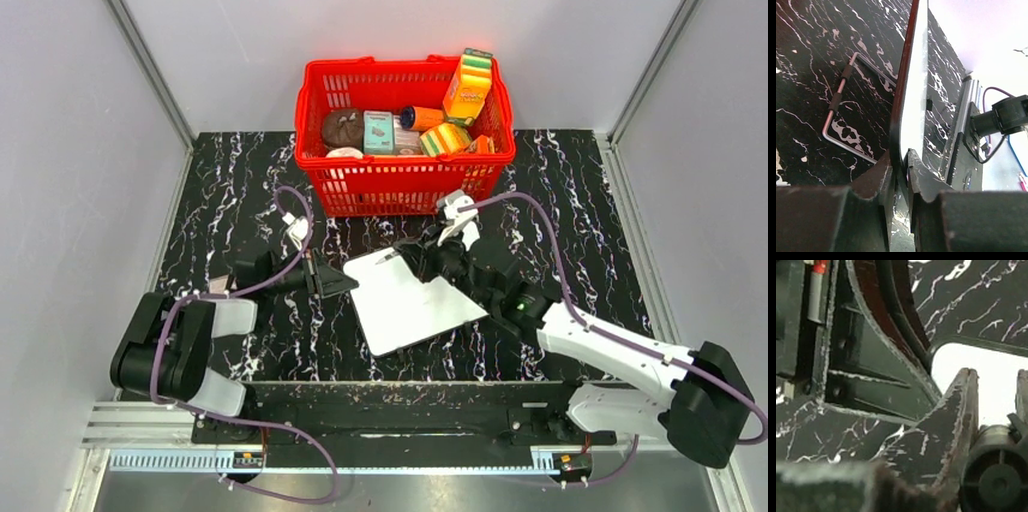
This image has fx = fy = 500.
The surface at column 981, row 298 and the surface at column 833, row 261: which is further from the camera?
[A] the surface at column 833, row 261
[B] the surface at column 981, row 298
B

From the camera's point of view, is the surface at column 876, row 331 more than 40cm away?
[A] No
[B] Yes
A

distance camera the surface at column 991, row 373
[A] 12.5cm
[B] 27.1cm
B

Depth estimate for the surface at column 777, row 290, please.
[A] 64.5cm
[B] 31.1cm
B

Could you check which is nearer to the camera, the surface at column 989, row 363 or the surface at column 989, row 325?
[A] the surface at column 989, row 363
[B] the surface at column 989, row 325
A

Distance of the surface at column 981, row 298 relative to the surface at column 989, row 325?
[A] 1.6cm
[B] 3.3cm
B

